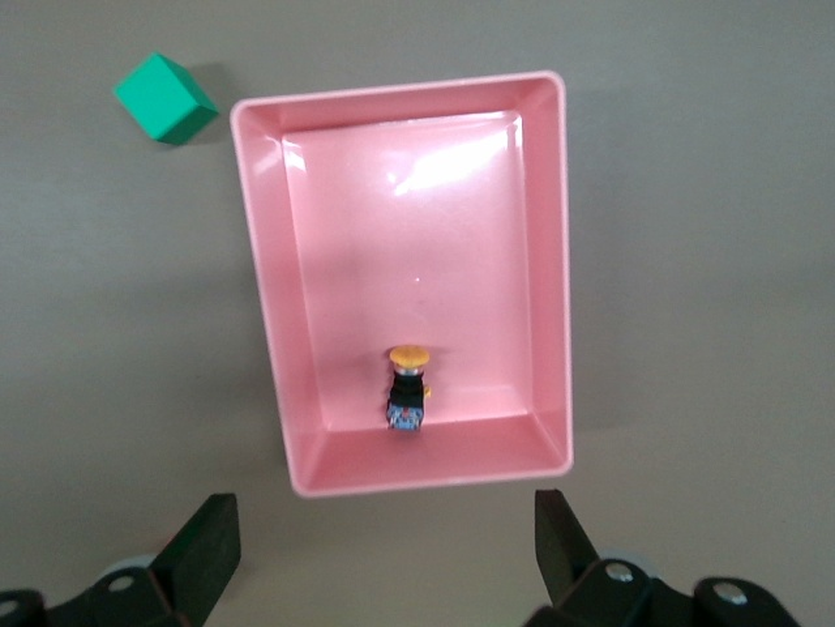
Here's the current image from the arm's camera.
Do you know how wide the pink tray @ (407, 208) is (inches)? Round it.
10 in.

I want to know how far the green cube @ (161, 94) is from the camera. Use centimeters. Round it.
40 cm.

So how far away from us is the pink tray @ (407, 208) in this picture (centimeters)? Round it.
47 cm.

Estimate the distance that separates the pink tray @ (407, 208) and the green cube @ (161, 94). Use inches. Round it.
9 in.

